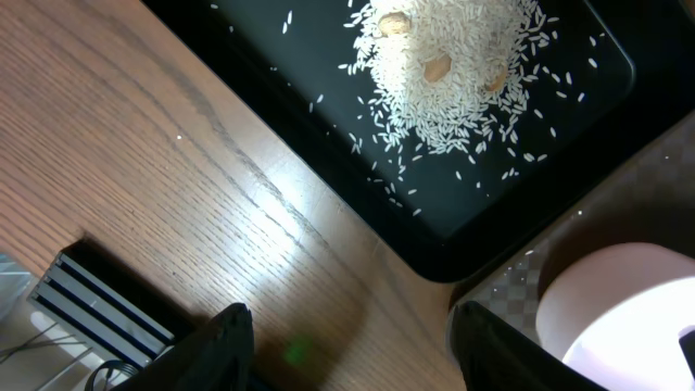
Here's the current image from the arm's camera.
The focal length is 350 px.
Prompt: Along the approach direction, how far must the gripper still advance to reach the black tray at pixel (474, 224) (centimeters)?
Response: 13.9 cm

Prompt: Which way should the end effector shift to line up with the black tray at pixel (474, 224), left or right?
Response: Right

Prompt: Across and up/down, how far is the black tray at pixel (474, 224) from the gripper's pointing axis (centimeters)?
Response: Right 8.6 cm; down 5.2 cm

